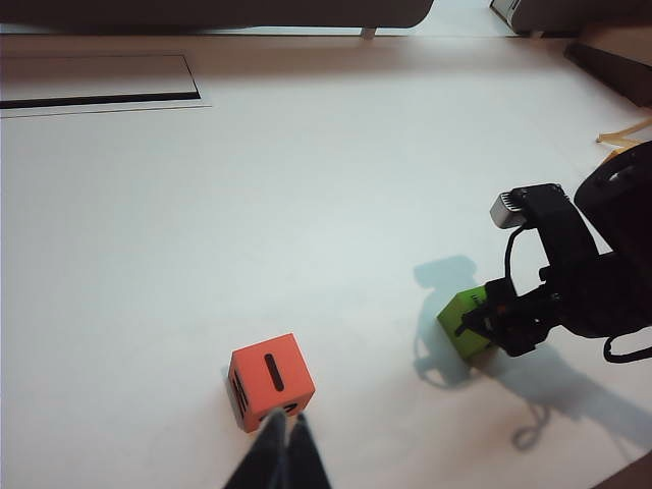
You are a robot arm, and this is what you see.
Q: distance between the surface at (192, 449) and the surface at (377, 69)? Tell me briefly. ~24.4 inches
What distance separates the surface at (493, 150) from the camera? Tell me briefly. About 27.6 inches.
How far back from the lens is the surface at (503, 441)? Answer in a sentence. The surface at (503, 441) sits about 16.8 inches away.
Distance of the surface at (86, 147) from the lens? Tell me briefly. 20.1 inches from the camera.
Distance of the surface at (192, 449) from the lens? Tell me briefly. Close to 14.2 inches.
